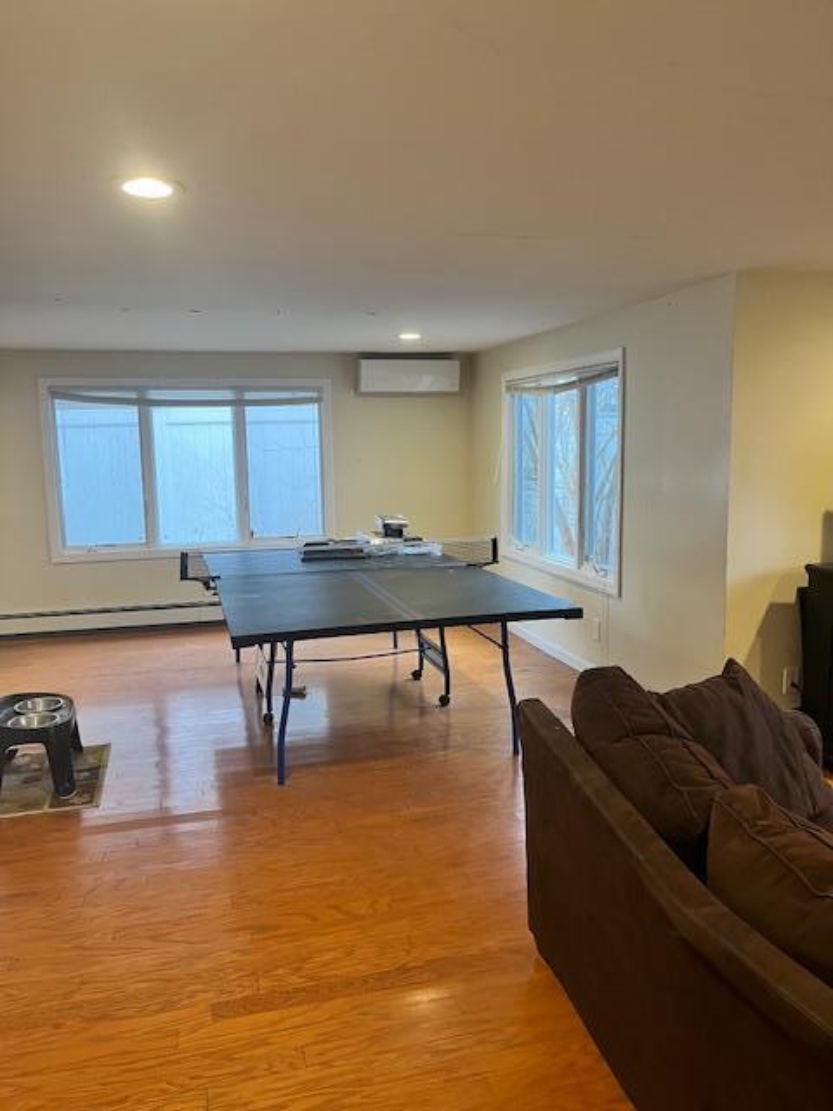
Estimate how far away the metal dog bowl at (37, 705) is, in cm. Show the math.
Edge pixels: (14, 705), (66, 702)
Real span ≈ 24.3 cm
Span in the image = √((66 − 14)² + (705 − 702)²) = 52 px
Focal length ≈ 790 px
Distance = focal length × real span / span in the image = 790 × 24.3 / 52 = 369.2 cm
